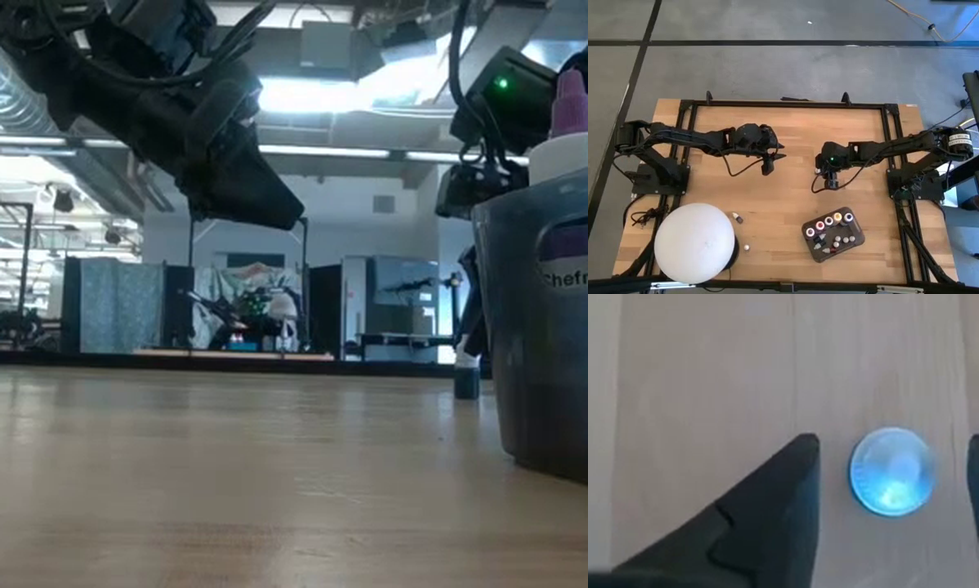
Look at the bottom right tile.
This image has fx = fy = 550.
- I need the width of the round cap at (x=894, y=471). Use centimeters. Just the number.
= 2.2
